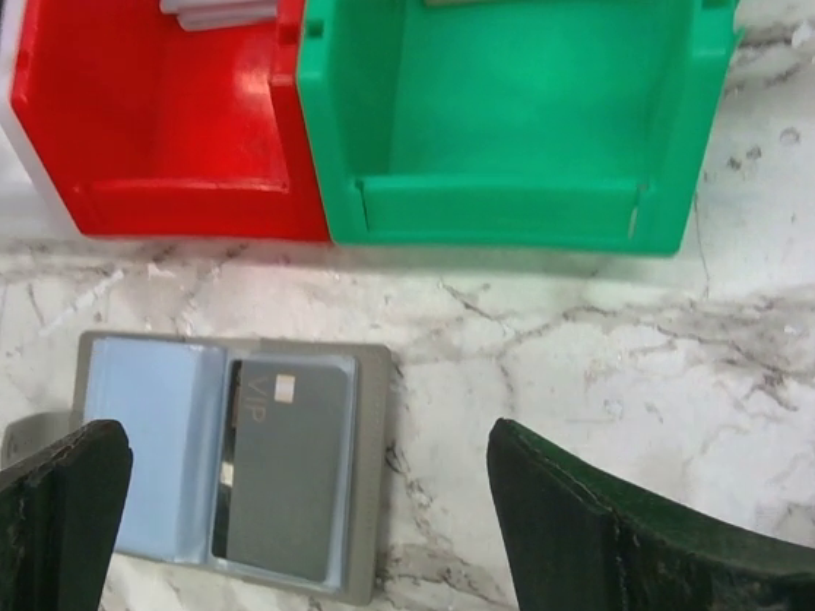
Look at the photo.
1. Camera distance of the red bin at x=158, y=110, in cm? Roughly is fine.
31cm.
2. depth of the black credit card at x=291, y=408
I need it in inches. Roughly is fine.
10in.
